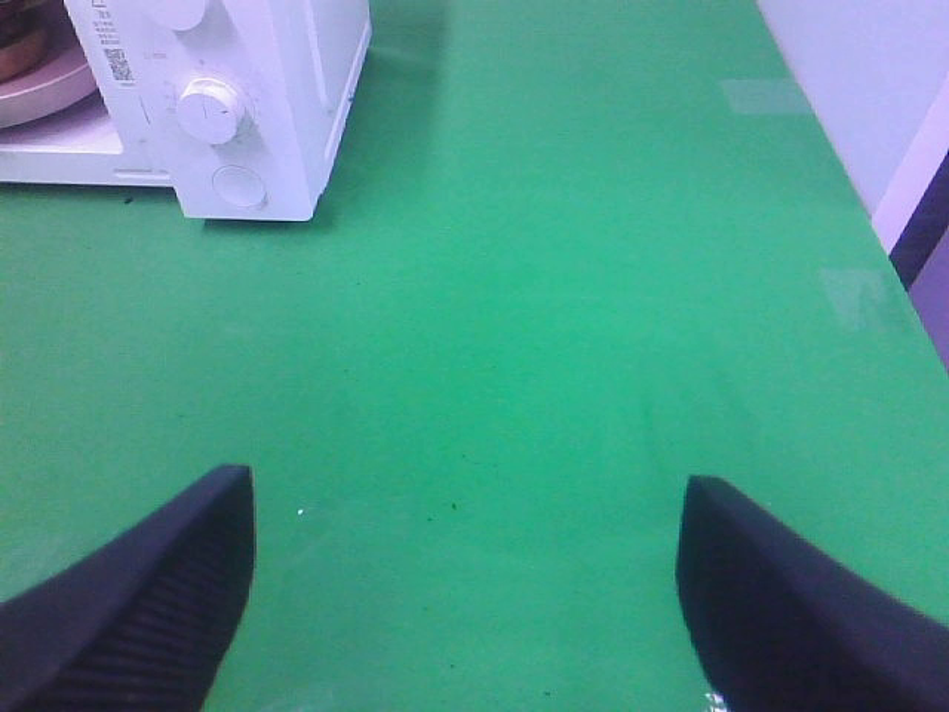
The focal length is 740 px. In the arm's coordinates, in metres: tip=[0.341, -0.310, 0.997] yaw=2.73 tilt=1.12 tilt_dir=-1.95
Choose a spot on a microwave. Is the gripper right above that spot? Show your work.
Microwave: pixel (275, 89)
Going straight down, the gripper lands: below the image
Error right in the image: about -0.122 m
Error up in the image: about 0.353 m
Image right, in the arm's axes = (cos(yaw), sin(yaw)) = (cos(2.73), sin(2.73)) = (-0.916, 0.400)
Image up, in the arm's axes = (-sin(yaw), cos(yaw)) = (-0.400, -0.916)
Move = error right * image right + error up * image up = -0.122 * (-0.916, 0.400) + 0.353 * (-0.400, -0.916) = (-0.029, -0.372) m
Target = tip + move = (0.341, -0.310) + (-0.029, -0.372) = (0.312, -0.682) m
Length of the move = sqrt((-0.029)^2 + (-0.372)^2) = 0.373 m
Lined up (within 0.02 m)? 0.373 >= 0.02, so no
